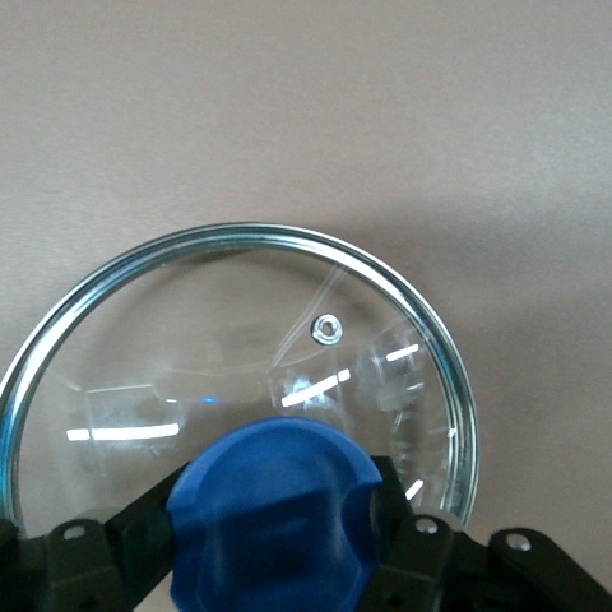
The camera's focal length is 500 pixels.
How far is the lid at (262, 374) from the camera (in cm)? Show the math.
Actual size ~ 16.6 cm
Opposite edges: (2, 383), (462, 368)
Size in pixels = sqrt((462 - 2)**2 + (383 - 368)**2) = 460 px
Depth = focal length * actual size / size in pixels = 500 * 16.6 / 460 = 18.0 cm
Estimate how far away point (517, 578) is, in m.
0.097
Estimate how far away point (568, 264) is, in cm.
21.6
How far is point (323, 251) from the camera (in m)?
0.180
